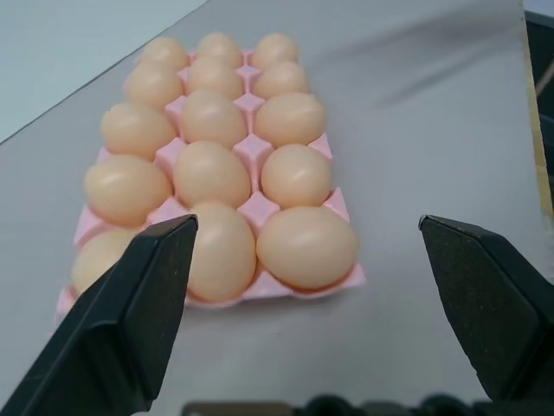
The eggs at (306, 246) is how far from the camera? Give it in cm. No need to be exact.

15 centimeters

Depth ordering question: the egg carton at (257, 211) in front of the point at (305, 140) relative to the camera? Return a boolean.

true

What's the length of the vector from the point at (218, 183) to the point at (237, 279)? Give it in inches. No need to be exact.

2 inches

